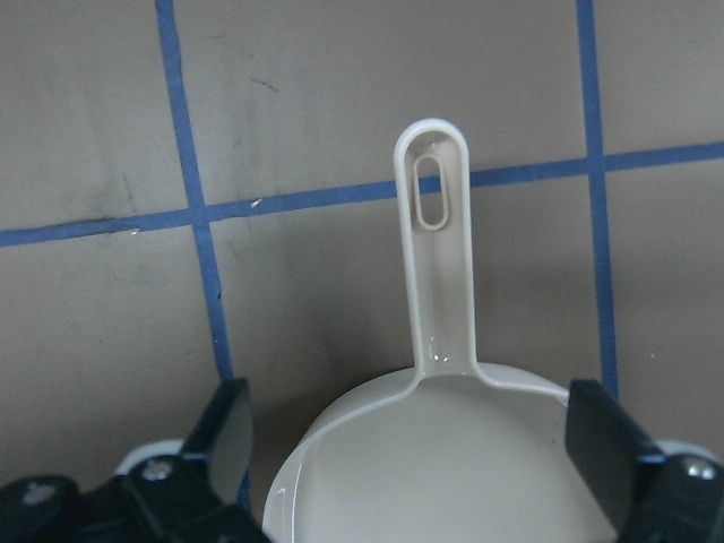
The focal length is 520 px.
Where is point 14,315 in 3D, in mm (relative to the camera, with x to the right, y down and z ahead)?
(-216, 28, 320)

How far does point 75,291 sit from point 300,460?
0.173 metres

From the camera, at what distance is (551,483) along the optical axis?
0.326 m

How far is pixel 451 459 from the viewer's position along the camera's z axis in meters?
0.325

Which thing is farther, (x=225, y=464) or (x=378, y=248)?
(x=378, y=248)

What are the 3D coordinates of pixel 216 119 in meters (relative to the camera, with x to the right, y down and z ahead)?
(-0.089, -0.089, 0.309)

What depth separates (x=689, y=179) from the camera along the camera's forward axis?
30.9 cm

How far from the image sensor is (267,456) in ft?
1.070

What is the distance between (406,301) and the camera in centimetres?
31.7

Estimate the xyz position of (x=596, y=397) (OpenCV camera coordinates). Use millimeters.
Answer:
(56, 31, 128)

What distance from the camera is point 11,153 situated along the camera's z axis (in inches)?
12.25

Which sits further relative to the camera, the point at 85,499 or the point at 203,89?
the point at 203,89

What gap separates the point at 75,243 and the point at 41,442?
0.421 feet

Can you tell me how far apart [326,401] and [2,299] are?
0.682 ft

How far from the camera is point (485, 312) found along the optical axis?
0.317 meters

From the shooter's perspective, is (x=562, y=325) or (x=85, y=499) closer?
(x=85, y=499)

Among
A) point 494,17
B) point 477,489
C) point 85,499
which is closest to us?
point 85,499

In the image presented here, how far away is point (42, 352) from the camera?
32.2cm

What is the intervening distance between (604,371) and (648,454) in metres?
0.234

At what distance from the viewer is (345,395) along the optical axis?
1.056ft

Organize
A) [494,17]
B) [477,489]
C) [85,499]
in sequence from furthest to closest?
1. [477,489]
2. [494,17]
3. [85,499]

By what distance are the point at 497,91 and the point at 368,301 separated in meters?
0.145

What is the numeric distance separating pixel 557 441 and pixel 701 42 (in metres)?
0.252
